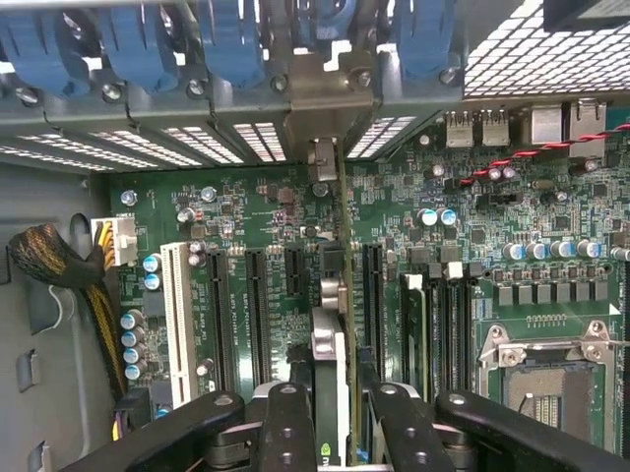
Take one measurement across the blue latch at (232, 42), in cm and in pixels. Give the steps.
True span ≈ 1.1 cm
Edges: (204, 47), (258, 39)
Span in pixels = √((258 − 204)² + (47 − 39)²) = 55 px
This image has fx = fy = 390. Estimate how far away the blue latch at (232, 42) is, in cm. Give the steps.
Distance from the camera = focal length × true span ÷ span in pixels = 390 × 1.1 ÷ 55 = 7.8 cm
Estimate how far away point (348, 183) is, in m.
0.204
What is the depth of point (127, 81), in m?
0.091
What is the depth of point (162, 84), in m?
0.088
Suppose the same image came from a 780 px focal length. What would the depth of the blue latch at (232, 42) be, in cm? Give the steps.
Distance from the camera = focal length × true span ÷ span in pixels = 780 × 1.1 ÷ 55 = 15.6 cm
